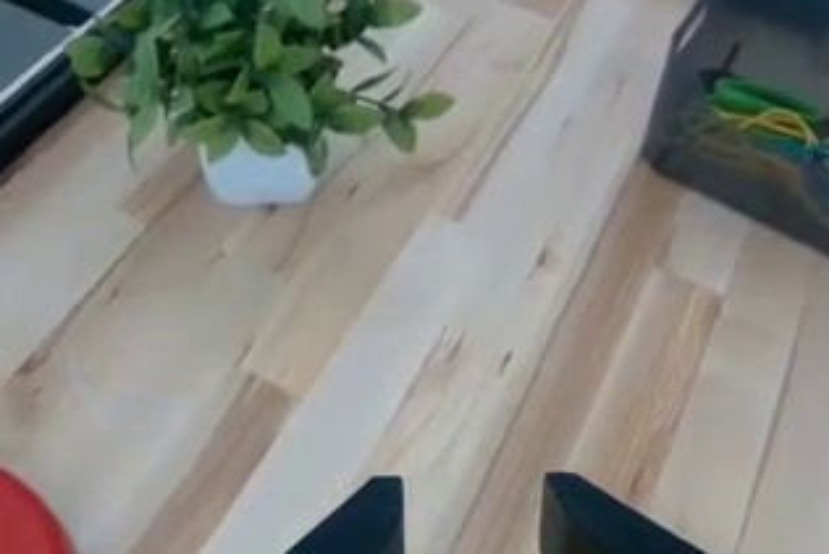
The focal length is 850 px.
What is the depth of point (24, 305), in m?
0.443
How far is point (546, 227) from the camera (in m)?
0.506
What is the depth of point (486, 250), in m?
0.492
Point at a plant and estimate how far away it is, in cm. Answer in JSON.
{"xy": [226, 40], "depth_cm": 37.6}
